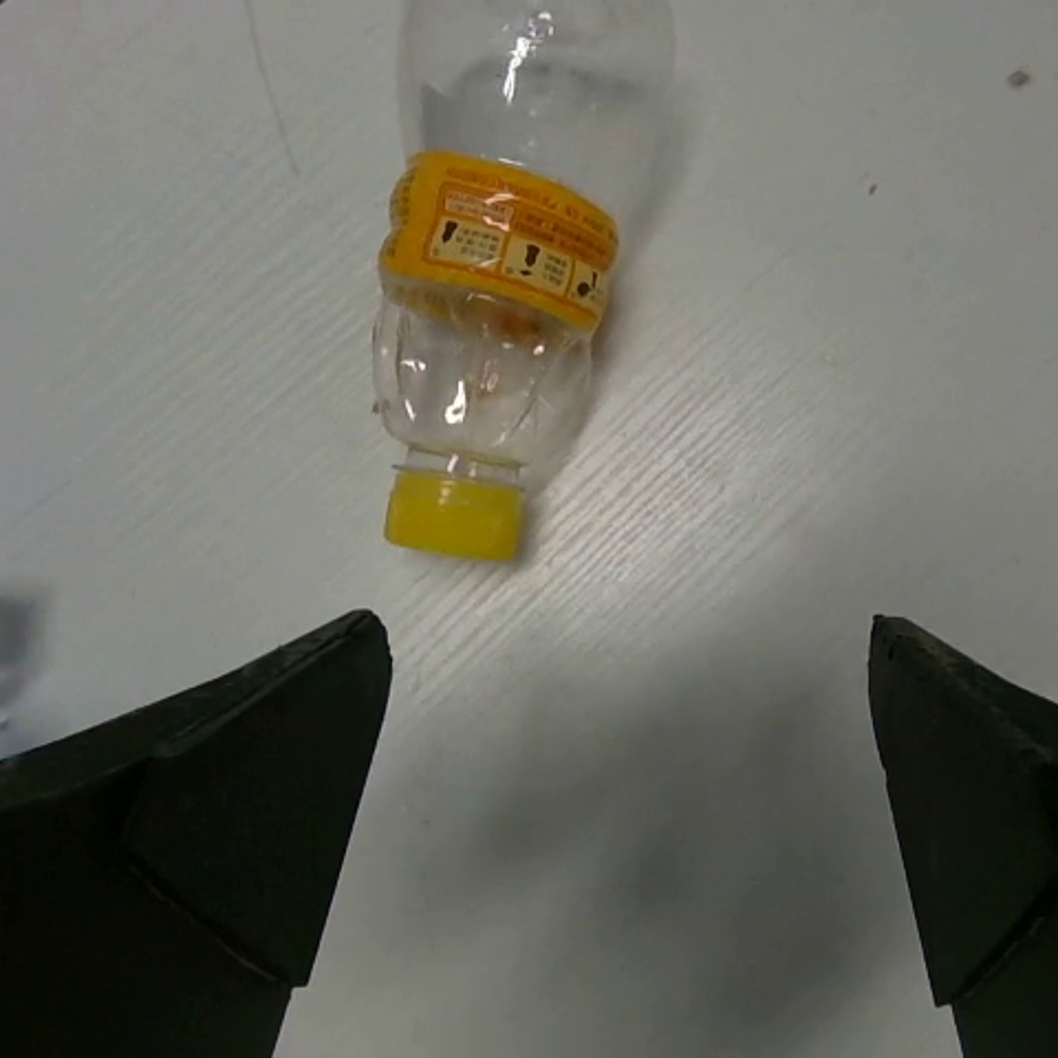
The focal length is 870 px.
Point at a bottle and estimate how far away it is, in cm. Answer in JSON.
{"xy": [532, 100], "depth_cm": 19.3}
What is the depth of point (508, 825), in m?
0.230
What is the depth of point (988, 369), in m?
0.242
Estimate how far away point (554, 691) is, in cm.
23.3
